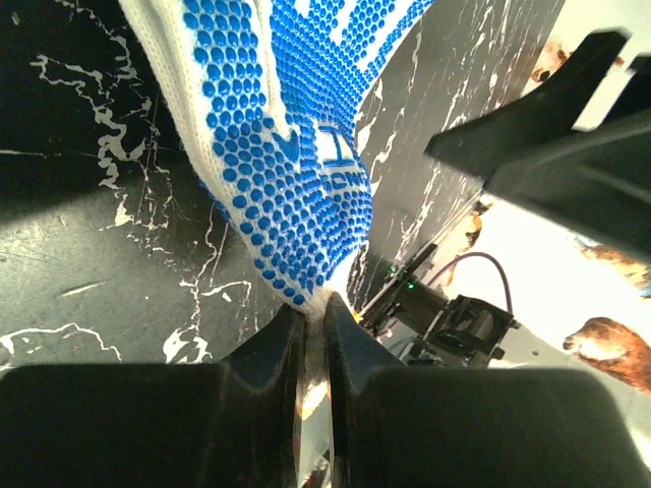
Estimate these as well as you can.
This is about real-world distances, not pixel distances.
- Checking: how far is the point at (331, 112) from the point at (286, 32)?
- 3.7 cm
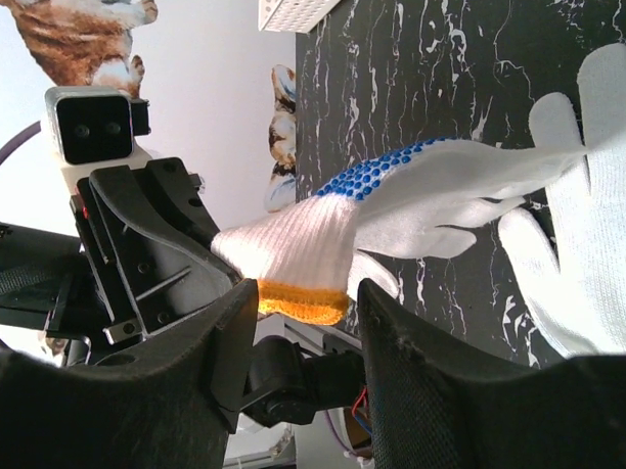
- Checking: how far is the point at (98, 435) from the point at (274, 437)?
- 82.2 cm
